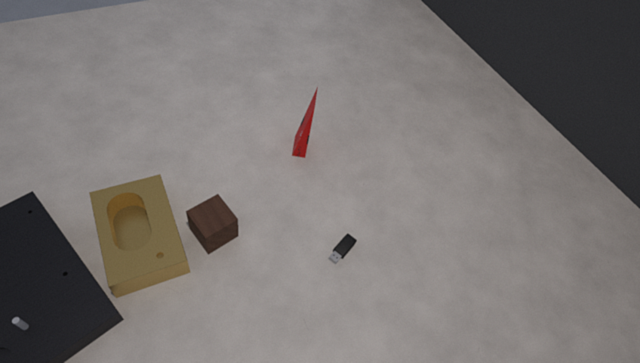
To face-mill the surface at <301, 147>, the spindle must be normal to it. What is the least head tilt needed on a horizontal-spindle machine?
about 0°
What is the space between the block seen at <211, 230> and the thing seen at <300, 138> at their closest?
about 0.142 m
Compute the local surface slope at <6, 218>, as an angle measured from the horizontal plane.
about 0°
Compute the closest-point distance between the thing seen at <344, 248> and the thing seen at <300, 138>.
about 0.142 m
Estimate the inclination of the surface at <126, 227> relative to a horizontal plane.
about 0°
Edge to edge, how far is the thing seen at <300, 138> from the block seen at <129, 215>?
about 0.188 m
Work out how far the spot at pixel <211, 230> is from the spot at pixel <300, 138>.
about 0.189 m
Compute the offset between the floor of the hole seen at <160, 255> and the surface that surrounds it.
about 0.005 m
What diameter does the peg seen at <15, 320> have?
about 0.006 m
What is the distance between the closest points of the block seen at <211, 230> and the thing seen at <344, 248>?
about 0.121 m
